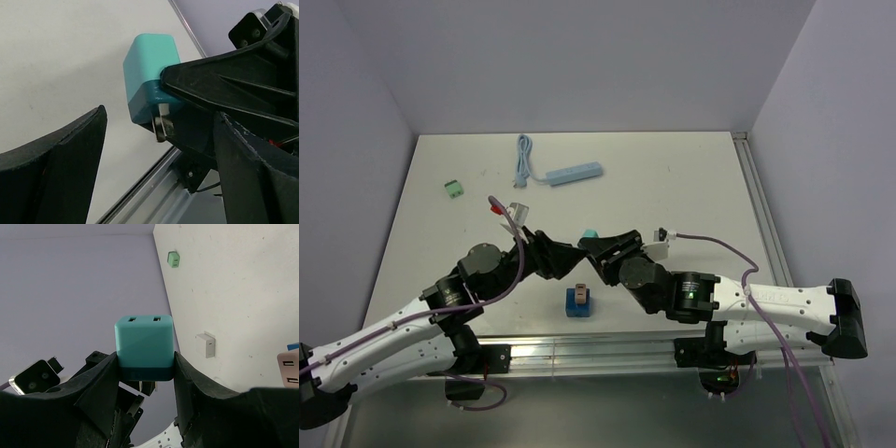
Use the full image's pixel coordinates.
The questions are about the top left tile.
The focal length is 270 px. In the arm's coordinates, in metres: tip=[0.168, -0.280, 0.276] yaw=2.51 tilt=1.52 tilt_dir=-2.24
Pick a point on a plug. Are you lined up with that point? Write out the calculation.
Plug: pixel (147, 78)
Spot straight below the gripper: (159, 115)
Offset right in the picture ~ -0.014 m
Offset up in the picture ~ 0.016 m
Picture right, in the arm's axes = (cos(yaw), sin(yaw)) = (cos(2.51), sin(2.51)) = (-0.807, 0.590)
Picture up, in the arm's axes = (-sin(yaw), cos(yaw)) = (-0.590, -0.807)
Move = offset right * picture right + offset up * picture up = -0.014 * (-0.807, 0.590) + 0.016 * (-0.590, -0.807) = (0.002, -0.021) m
Target = tip + move = (0.168, -0.280) + (0.002, -0.021) = (0.170, -0.301) m
Length of the move = sqrt(0.002**2 + (-0.021)**2) = 0.021 m
Lined up (within 0.02 m)? 0.021 >= 0.02, so no
